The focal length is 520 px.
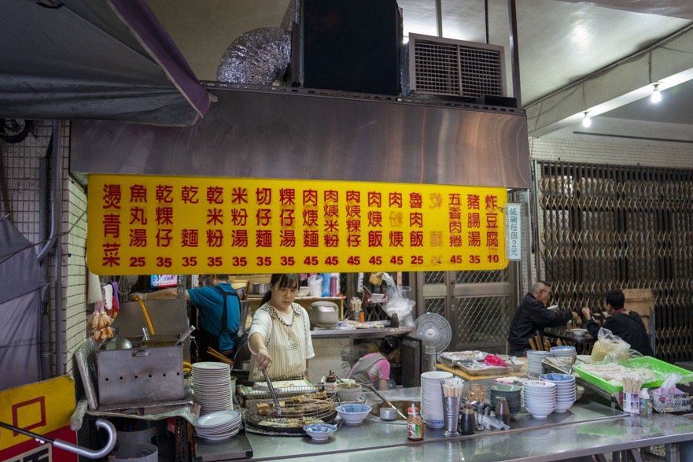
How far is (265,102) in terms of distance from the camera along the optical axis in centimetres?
287

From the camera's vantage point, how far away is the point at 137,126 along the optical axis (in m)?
2.69

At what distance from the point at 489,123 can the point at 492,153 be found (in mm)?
179

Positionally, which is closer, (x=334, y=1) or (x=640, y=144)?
(x=334, y=1)

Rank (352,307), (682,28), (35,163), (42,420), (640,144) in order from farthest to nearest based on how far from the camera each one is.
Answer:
(640,144) > (352,307) > (682,28) > (35,163) > (42,420)

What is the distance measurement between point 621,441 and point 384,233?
1658 millimetres

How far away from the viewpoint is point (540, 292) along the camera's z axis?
6.42m

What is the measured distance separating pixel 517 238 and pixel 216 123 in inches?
78.2

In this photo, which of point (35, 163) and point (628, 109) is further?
point (628, 109)

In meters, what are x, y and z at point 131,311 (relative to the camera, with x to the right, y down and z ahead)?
(-1.69, 0.63, 4.03)

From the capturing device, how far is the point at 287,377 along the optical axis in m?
4.06

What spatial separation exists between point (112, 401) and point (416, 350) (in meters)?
4.30

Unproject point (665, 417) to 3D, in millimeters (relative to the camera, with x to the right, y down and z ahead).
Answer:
(1900, 1114, 3112)

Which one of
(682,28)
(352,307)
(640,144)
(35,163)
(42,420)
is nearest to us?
(42,420)

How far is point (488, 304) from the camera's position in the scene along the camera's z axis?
26.0ft

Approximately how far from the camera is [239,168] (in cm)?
281

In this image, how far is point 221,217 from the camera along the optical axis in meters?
2.84

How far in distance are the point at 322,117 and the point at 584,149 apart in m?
6.38

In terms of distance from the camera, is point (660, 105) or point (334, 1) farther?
point (660, 105)

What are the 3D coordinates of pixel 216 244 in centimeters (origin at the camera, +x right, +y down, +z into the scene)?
(-71, 7, 282)

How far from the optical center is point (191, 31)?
5.04m

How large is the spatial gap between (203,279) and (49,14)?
5.43 m

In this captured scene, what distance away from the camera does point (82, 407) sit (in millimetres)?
2275
